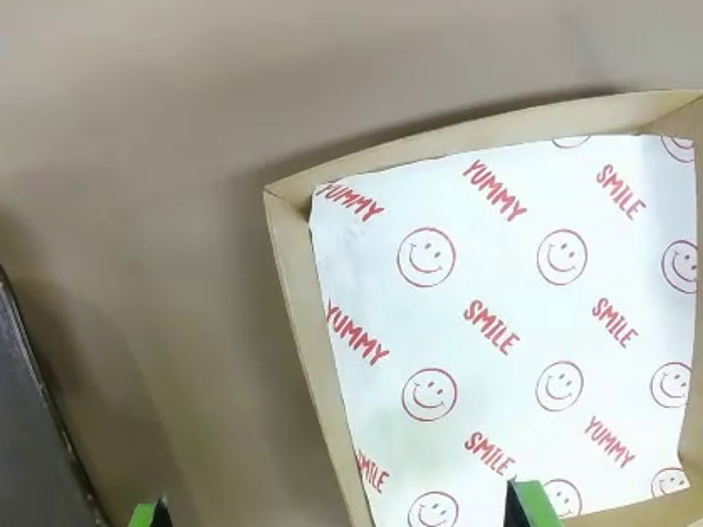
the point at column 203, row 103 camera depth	170 mm
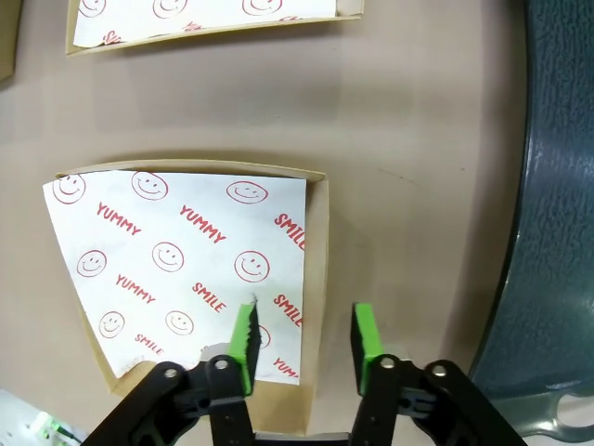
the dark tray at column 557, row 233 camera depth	139 mm
